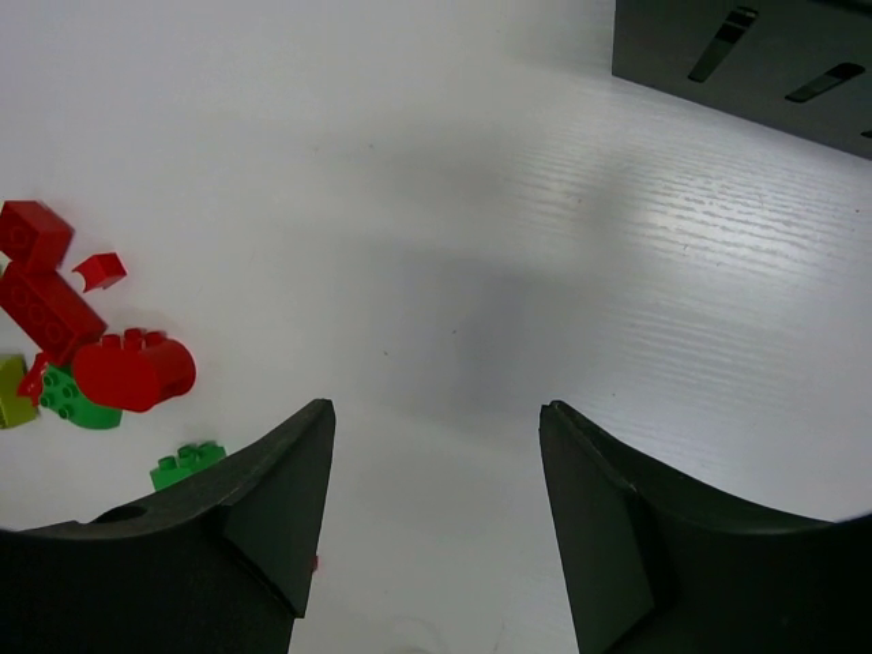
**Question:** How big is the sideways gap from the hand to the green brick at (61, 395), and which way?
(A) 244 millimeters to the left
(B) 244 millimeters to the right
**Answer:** A

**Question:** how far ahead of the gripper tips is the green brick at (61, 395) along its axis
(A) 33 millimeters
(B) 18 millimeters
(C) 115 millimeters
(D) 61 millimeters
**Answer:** C

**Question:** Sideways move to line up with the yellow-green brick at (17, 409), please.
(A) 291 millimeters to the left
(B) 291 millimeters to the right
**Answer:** A

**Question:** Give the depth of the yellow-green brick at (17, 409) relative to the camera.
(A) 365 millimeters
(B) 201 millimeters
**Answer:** A

